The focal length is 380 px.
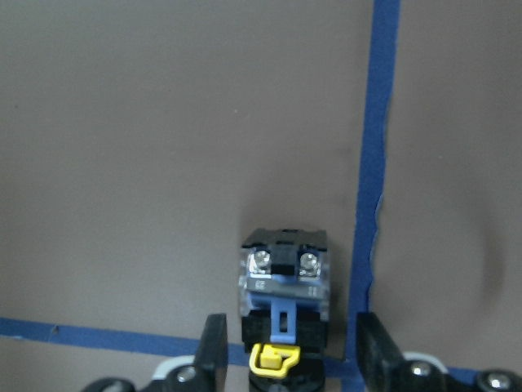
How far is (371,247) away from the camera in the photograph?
0.153 meters

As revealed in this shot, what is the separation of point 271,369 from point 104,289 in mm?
91

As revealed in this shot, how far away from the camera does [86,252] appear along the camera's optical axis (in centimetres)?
17.2

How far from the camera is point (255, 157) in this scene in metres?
0.157

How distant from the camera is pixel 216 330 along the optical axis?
0.140 meters

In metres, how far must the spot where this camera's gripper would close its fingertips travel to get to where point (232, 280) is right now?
0.034

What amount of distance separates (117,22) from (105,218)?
84mm

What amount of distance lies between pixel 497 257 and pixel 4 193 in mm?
215

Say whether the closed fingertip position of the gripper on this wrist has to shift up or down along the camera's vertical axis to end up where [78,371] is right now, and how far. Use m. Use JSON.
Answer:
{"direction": "down", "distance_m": 0.025}

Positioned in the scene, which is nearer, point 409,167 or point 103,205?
point 409,167

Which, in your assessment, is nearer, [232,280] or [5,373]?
[232,280]

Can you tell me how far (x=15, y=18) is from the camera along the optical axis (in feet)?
0.547

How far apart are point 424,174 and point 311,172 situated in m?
0.044

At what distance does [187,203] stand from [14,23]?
11.2 centimetres

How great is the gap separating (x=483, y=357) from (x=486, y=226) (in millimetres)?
53

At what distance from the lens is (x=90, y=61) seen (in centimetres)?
16.3

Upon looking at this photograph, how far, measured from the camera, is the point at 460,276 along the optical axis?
150 mm

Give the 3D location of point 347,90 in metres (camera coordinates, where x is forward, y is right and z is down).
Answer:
(0.149, 0.034, -0.042)

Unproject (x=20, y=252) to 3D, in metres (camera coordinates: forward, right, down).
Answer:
(0.178, -0.114, 0.026)

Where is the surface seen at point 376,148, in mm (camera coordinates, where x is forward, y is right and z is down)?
(149, 45, -19)

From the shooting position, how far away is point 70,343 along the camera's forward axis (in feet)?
0.586

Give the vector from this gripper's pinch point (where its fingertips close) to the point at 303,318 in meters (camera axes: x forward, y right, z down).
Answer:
(-0.035, 0.002, -0.018)

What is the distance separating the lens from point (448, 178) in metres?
0.147

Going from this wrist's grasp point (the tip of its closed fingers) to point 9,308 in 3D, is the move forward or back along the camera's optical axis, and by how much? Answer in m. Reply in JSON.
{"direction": "forward", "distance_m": 0.021}
